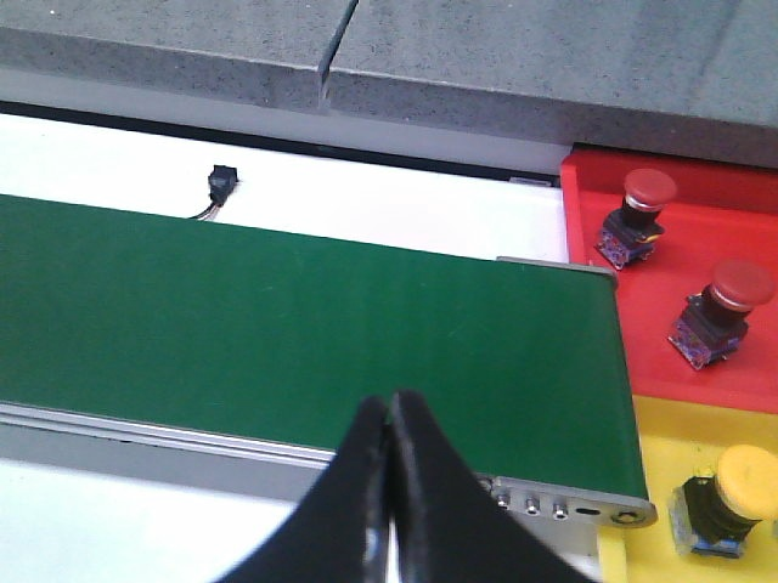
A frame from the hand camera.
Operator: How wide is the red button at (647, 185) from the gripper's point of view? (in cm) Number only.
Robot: 3.6
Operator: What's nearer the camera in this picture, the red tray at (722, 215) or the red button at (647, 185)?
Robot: red button
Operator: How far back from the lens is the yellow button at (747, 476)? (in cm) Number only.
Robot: 29.5
